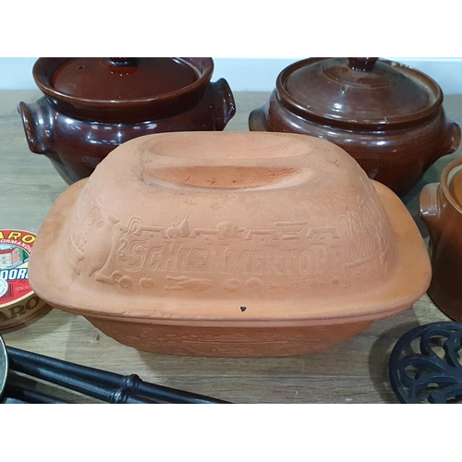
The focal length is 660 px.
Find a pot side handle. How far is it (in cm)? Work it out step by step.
Location: (431, 211)
Endpoints: (428, 184), (433, 247)
Apparent span = sqrt((433 - 428)^2 + (247 - 184)^2) = 63 px
Actual span ≈ 6.5 cm
Depth = focal length * actual span / apparent span = 660 * 6.5 / 63 = 68.1 cm
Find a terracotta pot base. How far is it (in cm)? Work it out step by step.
Location: (228, 338)
Endpoints: (90, 322), (367, 327)
Apparent span = sqrt((367 - 90)^2 + (327 - 322)^2) = 277 px
Actual span ≈ 25.3 cm
Depth = focal length * actual span / apparent span = 660 * 25.3 / 277 = 60.3 cm
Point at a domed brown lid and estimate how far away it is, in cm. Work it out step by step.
Location: (122, 85)
Endpoints: (39, 85), (207, 83)
Apparent span = sqrt((207 - 39)^2 + (85 - 83)^2) = 168 px
Actual span ≈ 18.5 cm
Depth = focal length * actual span / apparent span = 660 * 18.5 / 168 = 72.7 cm
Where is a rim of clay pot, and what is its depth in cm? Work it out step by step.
Location: (260, 312)
Endpoints: (30, 276), (429, 282)
Apparent span = sqrt((429 - 30)^2 + (282 - 276)^2) = 399 px
Actual span ≈ 34.6 cm
Depth = focal length * actual span / apparent span = 660 * 34.6 / 399 = 57.2 cm
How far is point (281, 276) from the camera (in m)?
0.56
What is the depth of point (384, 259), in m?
0.59
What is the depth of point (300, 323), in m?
0.56
